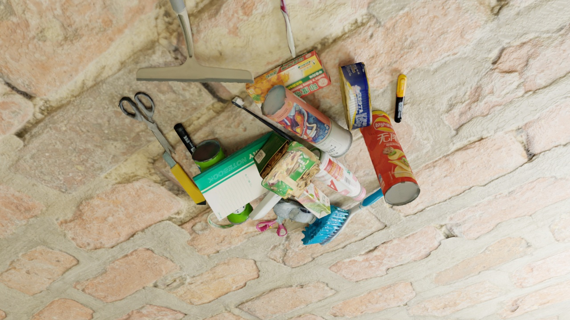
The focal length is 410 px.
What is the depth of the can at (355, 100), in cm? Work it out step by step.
Edge pixels: (351, 63), (361, 127)
Physical size across the view ≈ 13.0 cm
Size in pixels = √((361 - 351)² + (127 - 63)²) = 65 px
Distance = focal length × physical size / size in pixels = 410 × 13.0 / 65 = 82.0 cm
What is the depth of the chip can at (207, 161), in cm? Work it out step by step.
Edge pixels: (200, 142), (246, 220)
Physical size across the view ≈ 21.9 cm
Size in pixels = √((246 - 200)² + (220 - 142)²) = 91 px
Distance = focal length × physical size / size in pixels = 410 × 21.9 / 91 = 98.7 cm
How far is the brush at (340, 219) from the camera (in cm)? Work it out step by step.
Edge pixels: (315, 243), (380, 188)
Physical size across the view ≈ 22.9 cm
Size in pixels = √((380 - 315)² + (243 - 188)²) = 85 px
Distance = focal length × physical size / size in pixels = 410 × 22.9 / 85 = 110.5 cm
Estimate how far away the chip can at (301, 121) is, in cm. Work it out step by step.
Edge pixels: (265, 95), (347, 151)
Physical size across the view ≈ 20.5 cm
Size in pixels = √((347 - 265)² + (151 - 95)²) = 99 px
Distance = focal length × physical size / size in pixels = 410 × 20.5 / 99 = 84.9 cm
